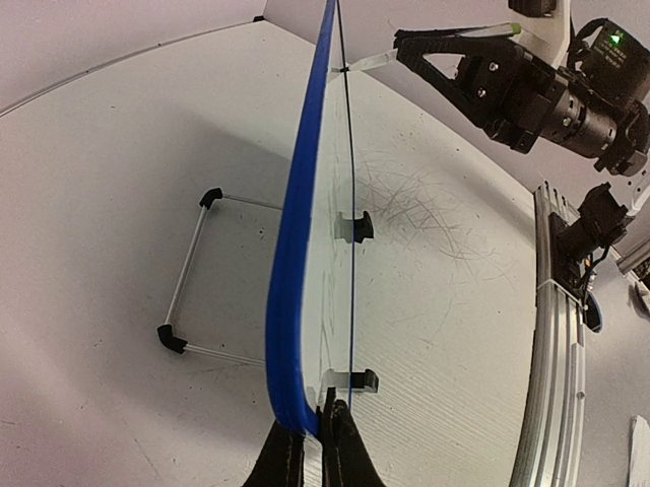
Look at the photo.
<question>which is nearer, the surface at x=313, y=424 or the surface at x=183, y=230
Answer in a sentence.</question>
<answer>The nearer one is the surface at x=313, y=424.</answer>
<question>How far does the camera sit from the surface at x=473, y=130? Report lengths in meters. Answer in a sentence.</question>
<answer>It's about 0.644 m away.</answer>
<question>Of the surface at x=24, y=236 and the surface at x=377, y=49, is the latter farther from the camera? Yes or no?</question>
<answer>yes</answer>
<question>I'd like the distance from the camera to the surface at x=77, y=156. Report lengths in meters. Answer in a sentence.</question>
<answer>It's 0.300 m away.</answer>
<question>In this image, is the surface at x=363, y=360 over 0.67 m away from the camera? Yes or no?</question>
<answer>no</answer>
